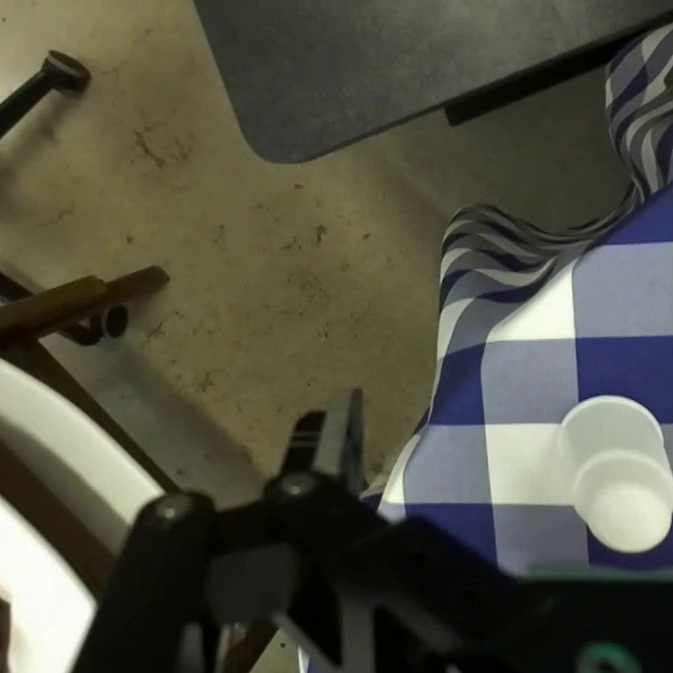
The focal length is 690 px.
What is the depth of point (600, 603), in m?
0.09
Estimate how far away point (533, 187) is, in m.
1.25
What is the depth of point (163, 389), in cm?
150.0
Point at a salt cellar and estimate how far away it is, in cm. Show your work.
Position in the image: (623, 496)
Endpoints: (562, 490), (667, 461)
Span in the image = √((667 − 562)² + (490 − 461)²) = 109 px
True span ≈ 4.4 cm
Distance = focal length × true span ÷ span in the image = 690 × 4.4 ÷ 109 = 27.9 cm
